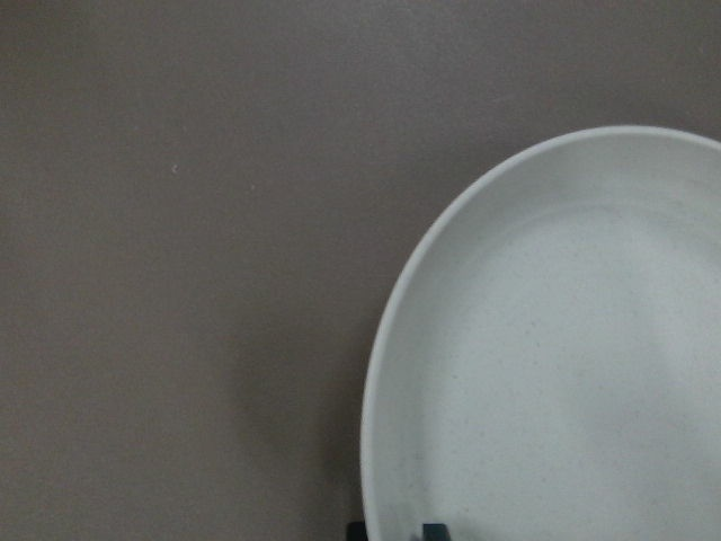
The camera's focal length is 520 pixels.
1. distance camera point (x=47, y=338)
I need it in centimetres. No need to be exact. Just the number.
15
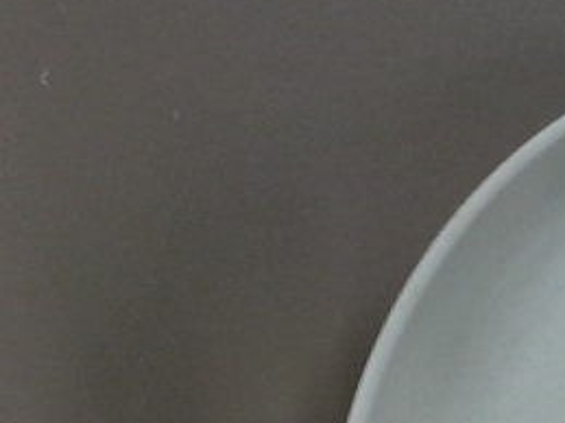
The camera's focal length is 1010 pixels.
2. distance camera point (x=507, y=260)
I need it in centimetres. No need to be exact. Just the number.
19
